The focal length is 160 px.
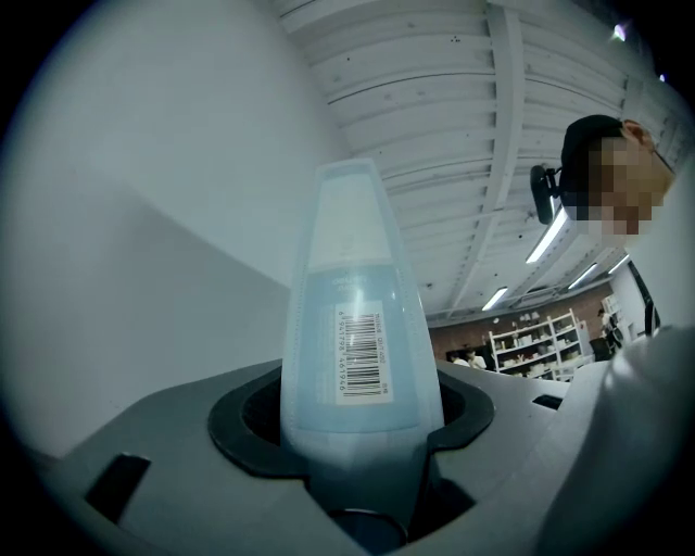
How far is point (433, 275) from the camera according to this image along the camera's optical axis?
268.9cm

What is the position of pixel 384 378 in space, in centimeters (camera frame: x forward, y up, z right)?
(6.7, -4.6, 1.6)

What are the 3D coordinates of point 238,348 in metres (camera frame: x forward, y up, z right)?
(0.171, -0.087, -0.138)

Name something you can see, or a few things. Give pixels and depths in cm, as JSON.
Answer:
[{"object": "board", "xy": [349, 326], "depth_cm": 8.0}]

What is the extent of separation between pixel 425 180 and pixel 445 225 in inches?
26.60

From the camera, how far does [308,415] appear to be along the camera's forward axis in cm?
6.2

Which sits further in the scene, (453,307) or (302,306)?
(453,307)

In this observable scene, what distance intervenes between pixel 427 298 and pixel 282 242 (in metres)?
3.76

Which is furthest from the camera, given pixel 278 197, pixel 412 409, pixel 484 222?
pixel 484 222

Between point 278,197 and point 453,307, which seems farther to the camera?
point 453,307

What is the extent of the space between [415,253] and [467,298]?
7.933 ft

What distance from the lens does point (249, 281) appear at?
0.21 metres

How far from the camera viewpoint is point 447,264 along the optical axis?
240.8 centimetres

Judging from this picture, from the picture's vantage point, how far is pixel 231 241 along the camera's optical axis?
0.619 ft

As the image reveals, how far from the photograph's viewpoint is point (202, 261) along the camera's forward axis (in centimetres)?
14.8

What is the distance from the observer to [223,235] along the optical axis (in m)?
0.18

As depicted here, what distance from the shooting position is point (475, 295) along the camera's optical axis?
338.0cm

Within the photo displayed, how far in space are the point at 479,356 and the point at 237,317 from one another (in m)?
4.70
